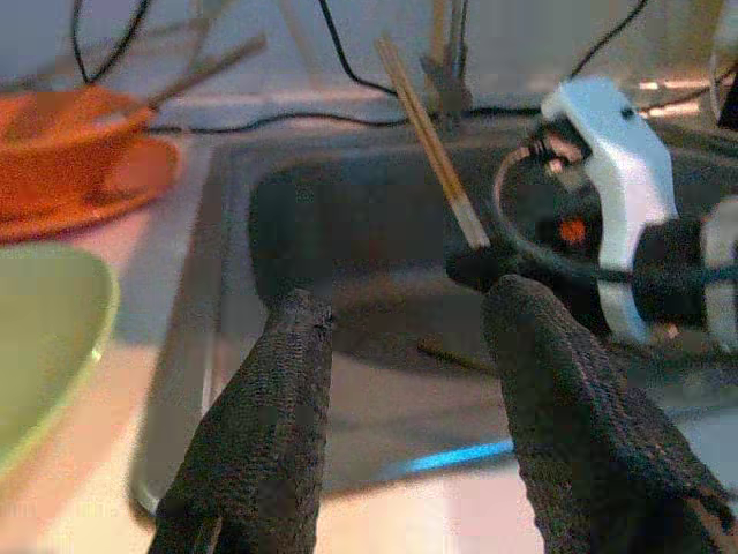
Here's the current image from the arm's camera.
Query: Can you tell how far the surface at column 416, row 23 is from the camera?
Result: About 507 mm.
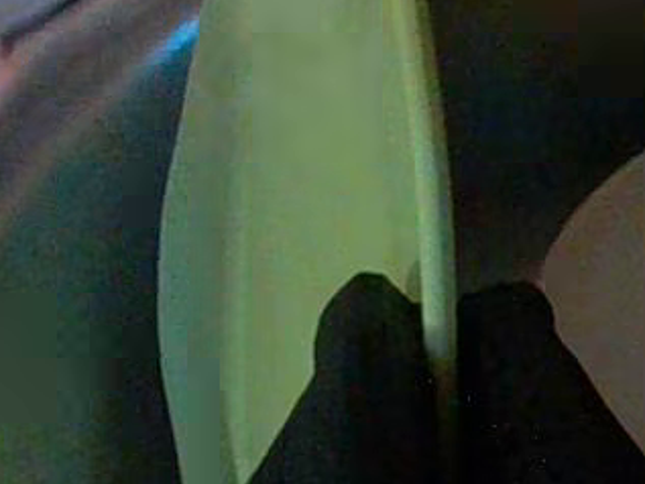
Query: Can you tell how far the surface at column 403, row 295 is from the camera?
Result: About 85 mm.
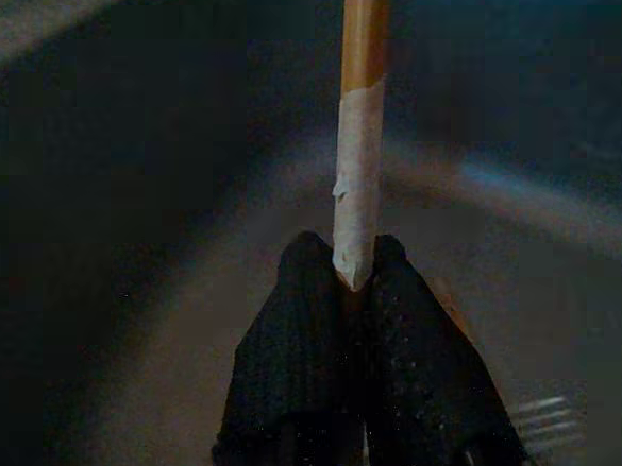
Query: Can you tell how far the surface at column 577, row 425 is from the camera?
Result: About 243 mm.
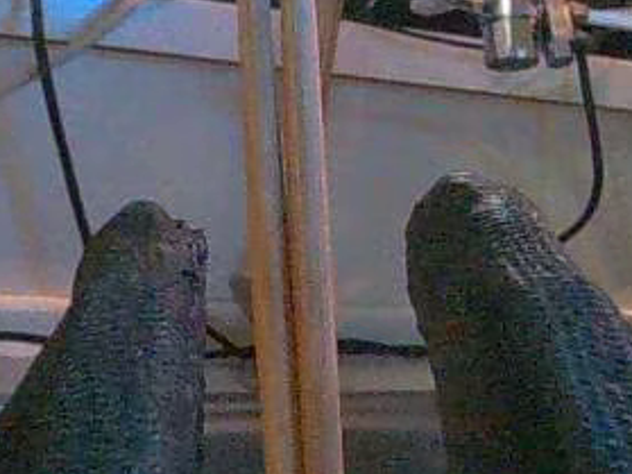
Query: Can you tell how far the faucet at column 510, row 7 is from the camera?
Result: About 393 mm.
